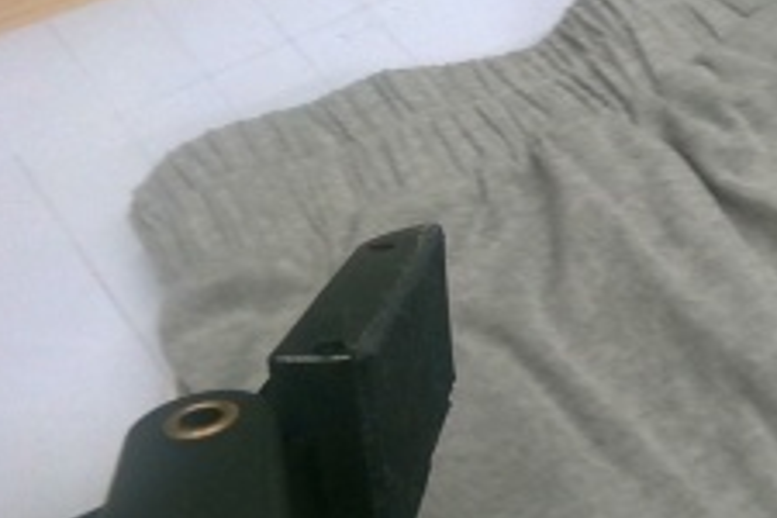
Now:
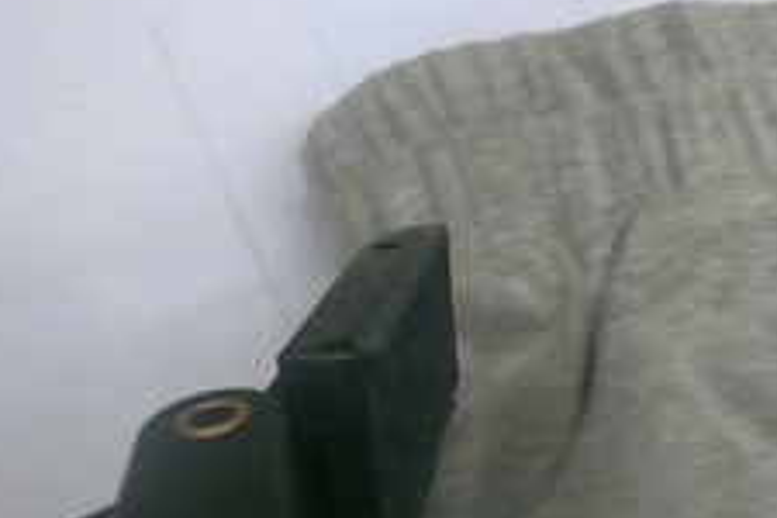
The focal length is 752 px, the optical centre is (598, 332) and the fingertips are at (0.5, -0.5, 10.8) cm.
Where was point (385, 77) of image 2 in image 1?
[177, 152]
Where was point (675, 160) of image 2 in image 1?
[398, 173]
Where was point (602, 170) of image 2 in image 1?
[347, 189]
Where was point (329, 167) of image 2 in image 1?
[146, 216]
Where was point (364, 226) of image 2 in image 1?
[172, 248]
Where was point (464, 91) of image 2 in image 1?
[234, 151]
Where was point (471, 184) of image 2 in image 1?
[246, 209]
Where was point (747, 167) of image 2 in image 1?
[451, 168]
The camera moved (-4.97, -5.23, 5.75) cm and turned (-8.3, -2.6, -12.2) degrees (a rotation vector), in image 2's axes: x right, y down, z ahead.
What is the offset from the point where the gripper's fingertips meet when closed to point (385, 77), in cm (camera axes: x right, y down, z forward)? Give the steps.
In image 1: (177, 152)
Lens distortion: small
Without the rotation = (177, 152) rotated by (8.3, 2.6, 12.2) degrees = (259, -48)
Shift in x = 259 - 385 = -126 px
Pixels from centre = 259 - 598 = -339 px
Depth = (focal length * move right - pixels from centre * move ahead) / shift = (752 * (-4.97) - (-339) * 5.75) / (-126) = (-3737.44 - (-1949.25)) / (-126) = -1788.19 / (-126) = 14.2 cm
Right of the camera = (x - centre x) * depth / focal length = (385 - 598) * 14.2 / 752 = -4.0 cm
Down from the camera = (y - centre y) * depth / focal length = (77 - 332) * 14.2 / 752 = -4.8 cm
From the fingertips = (right, down, depth) - fingertips = (-4.0, -4.8, 14.2) - (0.5, -0.5, 10.8) = (-4.5, -4.3, 3.4) cm
If I closed now, would that point be between the fingertips? no
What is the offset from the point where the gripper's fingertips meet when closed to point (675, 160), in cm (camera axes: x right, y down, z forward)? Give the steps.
In image 1: (398, 173)
Lens distortion: small
Without the rotation = (398, 173) rotated by (8.3, 2.6, 12.2) degrees = (477, 21)
Shift in x = 477 - 675 = -198 px
Pixels from centre = 477 - 598 = -121 px
Depth = (focal length * move right - pixels from centre * move ahead) / shift = (752 * (-4.97) - (-121) * 5.75) / (-198) = (-3737.44 - (-695.75)) / (-198) = -3041.69 / (-198) = 15.4 cm
Right of the camera = (x - centre x) * depth / focal length = (675 - 598) * 15.4 / 752 = 1.6 cm
Down from the camera = (y - centre y) * depth / focal length = (160 - 332) * 15.4 / 752 = -3.5 cm
From the fingertips = (right, down, depth) - fingertips = (1.6, -3.5, 15.4) - (0.5, -0.5, 10.8) = (1.1, -3.0, 4.6) cm
If I closed now, would that point be between the fingertips? no
